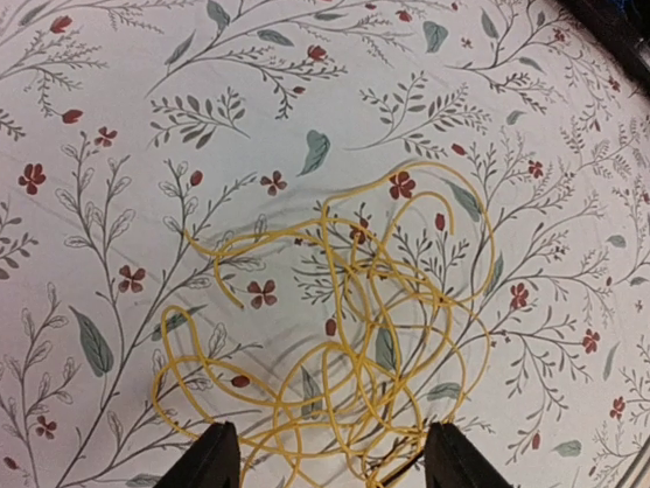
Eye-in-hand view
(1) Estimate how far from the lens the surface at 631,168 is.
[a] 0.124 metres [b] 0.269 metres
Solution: b
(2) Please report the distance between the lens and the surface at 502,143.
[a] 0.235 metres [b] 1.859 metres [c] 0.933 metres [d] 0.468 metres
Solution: a
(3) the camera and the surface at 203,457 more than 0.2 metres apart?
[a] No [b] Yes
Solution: a
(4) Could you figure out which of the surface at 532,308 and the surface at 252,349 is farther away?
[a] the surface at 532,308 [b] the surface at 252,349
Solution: a
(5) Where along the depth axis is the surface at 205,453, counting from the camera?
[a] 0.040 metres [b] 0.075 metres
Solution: b
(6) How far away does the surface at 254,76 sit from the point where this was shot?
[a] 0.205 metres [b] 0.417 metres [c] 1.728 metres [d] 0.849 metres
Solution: a
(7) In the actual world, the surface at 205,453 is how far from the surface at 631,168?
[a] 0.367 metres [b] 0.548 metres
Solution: a
